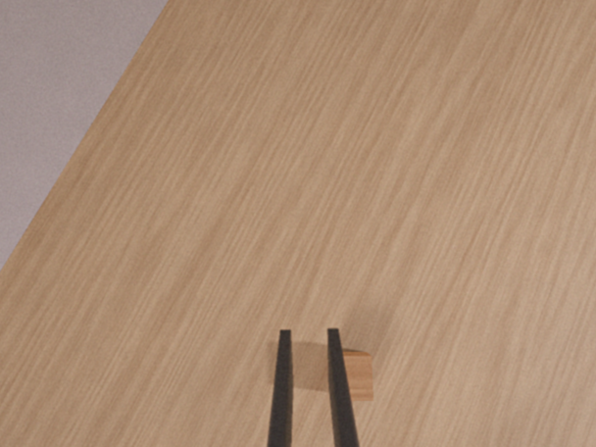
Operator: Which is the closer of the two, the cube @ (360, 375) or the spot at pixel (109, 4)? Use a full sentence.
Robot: Of the two, the cube @ (360, 375) and the spot at pixel (109, 4), the one nearest the camera is the cube @ (360, 375).
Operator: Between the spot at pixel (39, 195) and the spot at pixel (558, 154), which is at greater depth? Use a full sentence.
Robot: Measured from the camera, the farther of the spot at pixel (39, 195) and the spot at pixel (558, 154) is the spot at pixel (39, 195).
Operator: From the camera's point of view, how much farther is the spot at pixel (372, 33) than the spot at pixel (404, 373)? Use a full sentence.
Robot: Depth-wise, the spot at pixel (372, 33) exceeds the spot at pixel (404, 373) by 0.078 m.
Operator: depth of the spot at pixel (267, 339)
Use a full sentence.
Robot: The spot at pixel (267, 339) lies at roughly 0.408 m from the camera.
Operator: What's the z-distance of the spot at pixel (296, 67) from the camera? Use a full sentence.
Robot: The spot at pixel (296, 67) appears at a camera distance of 0.469 m.
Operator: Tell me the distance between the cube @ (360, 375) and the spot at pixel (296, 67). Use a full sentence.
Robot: Going straight from the cube @ (360, 375) to the spot at pixel (296, 67) covers 0.334 m.
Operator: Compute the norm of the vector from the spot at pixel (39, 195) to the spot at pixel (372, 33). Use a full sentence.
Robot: The 3D distance between the spot at pixel (39, 195) and the spot at pixel (372, 33) comes to 1.265 m.
